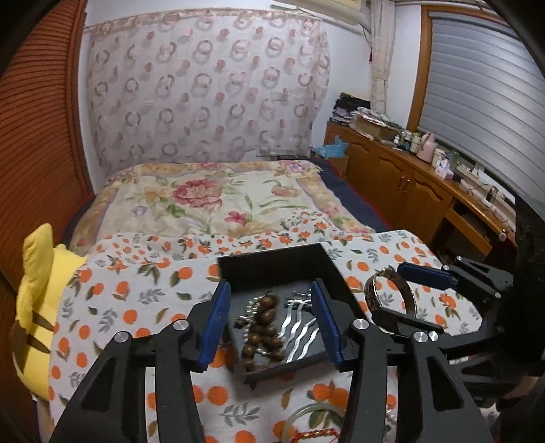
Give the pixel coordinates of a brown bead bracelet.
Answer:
[264,332]

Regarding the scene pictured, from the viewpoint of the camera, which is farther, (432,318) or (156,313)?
(432,318)

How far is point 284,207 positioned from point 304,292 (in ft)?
2.328

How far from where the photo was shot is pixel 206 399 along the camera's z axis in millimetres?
147

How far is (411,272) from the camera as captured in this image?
0.520 ft

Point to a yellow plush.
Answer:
(37,300)

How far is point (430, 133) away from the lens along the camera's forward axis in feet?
3.791

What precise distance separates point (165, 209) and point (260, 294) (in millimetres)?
759

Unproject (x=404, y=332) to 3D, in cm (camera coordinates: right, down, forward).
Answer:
(8.5, 6.4, 10.4)

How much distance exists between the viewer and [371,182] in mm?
1573

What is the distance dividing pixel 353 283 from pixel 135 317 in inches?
11.70

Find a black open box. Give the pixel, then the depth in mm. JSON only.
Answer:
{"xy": [273, 266], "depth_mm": 248}

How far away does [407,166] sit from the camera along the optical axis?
4.000ft

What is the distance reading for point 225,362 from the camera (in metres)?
0.182

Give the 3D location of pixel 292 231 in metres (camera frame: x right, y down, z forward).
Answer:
(0.072, -0.001, 0.751)

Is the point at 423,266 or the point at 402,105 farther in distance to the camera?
the point at 402,105

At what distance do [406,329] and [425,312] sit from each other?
0.703 ft

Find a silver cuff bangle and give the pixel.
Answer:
(388, 293)

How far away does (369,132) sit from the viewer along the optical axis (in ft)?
4.950

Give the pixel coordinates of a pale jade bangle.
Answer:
(307, 417)

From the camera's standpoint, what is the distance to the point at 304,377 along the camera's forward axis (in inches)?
6.97

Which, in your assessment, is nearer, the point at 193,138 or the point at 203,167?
the point at 203,167

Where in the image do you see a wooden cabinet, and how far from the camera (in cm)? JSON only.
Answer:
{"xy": [413, 180], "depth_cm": 119.9}
